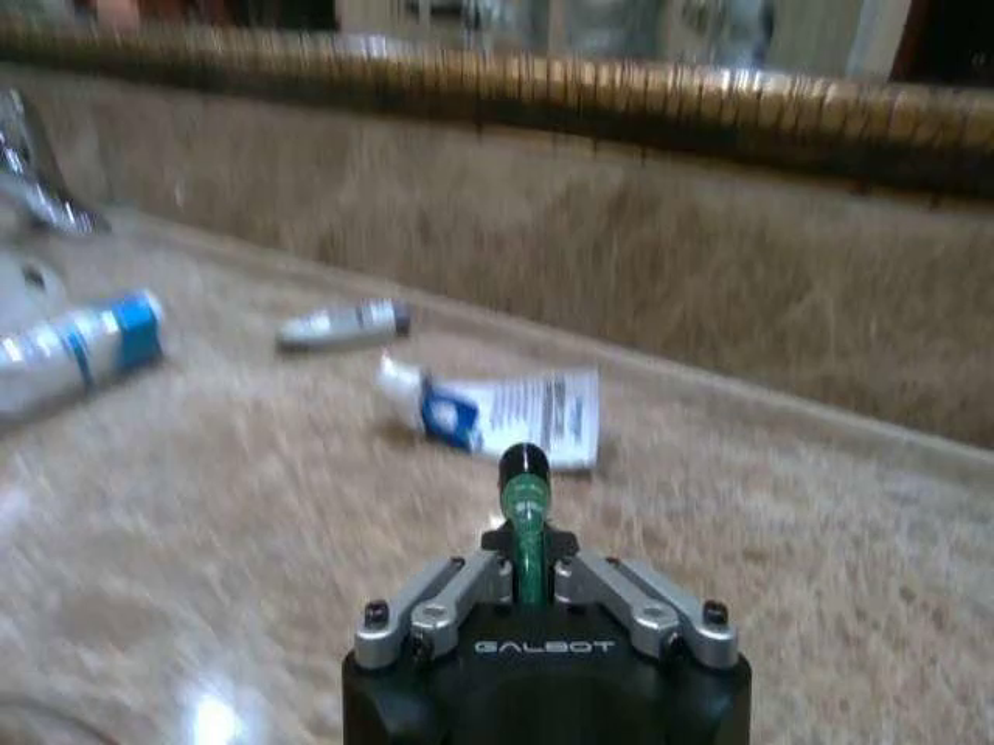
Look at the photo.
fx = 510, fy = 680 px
> Which one is more distant from the lens: the small grey tube or the white-blue packet? Tell me briefly.
I'd go with the small grey tube.
> How long is the small grey tube, measured along its longest visible side? Roughly is fine. Tell me briefly.
11 centimeters or so.
